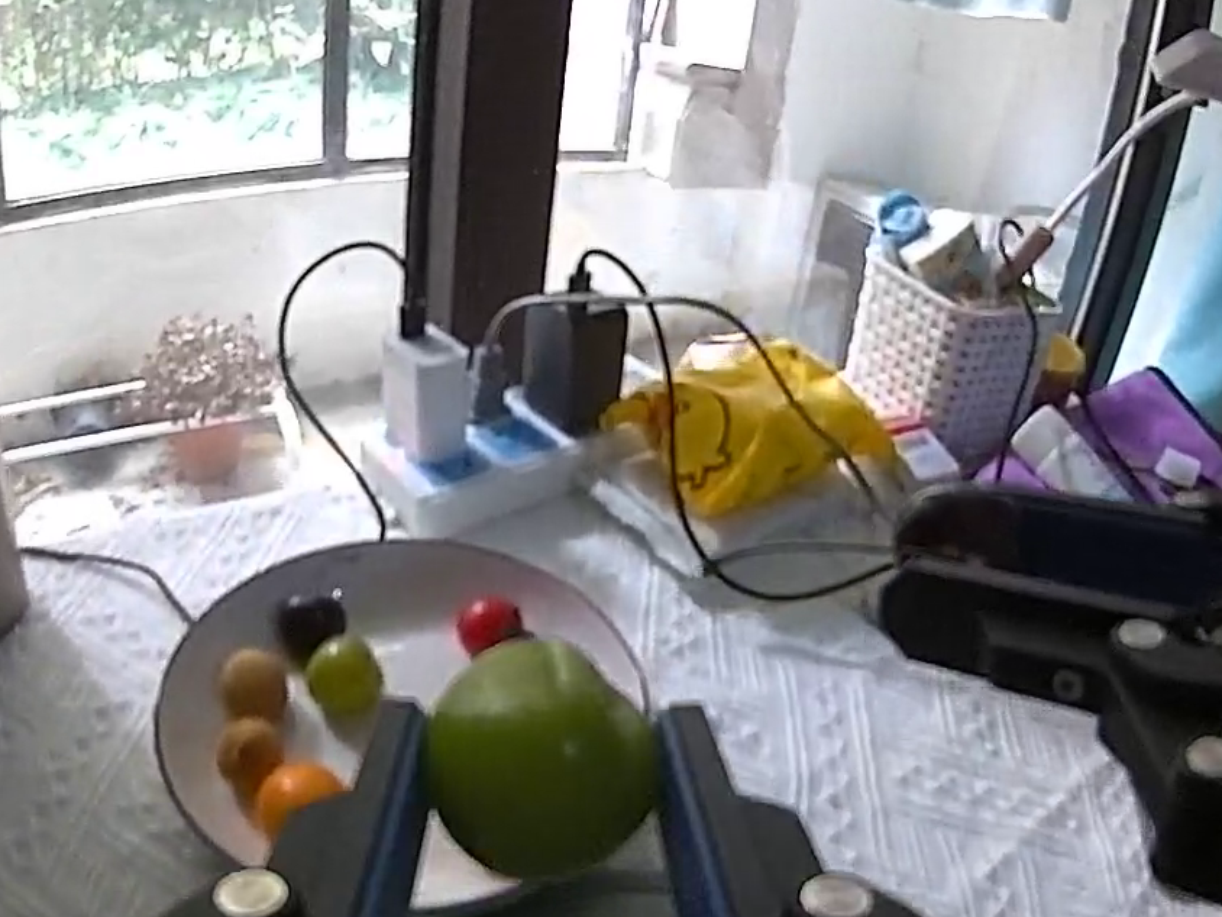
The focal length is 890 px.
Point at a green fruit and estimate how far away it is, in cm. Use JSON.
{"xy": [537, 754], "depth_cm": 10.5}
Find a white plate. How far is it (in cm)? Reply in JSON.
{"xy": [400, 590], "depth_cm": 37.3}
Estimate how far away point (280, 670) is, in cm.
32.0
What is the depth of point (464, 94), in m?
0.441
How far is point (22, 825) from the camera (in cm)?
26.9
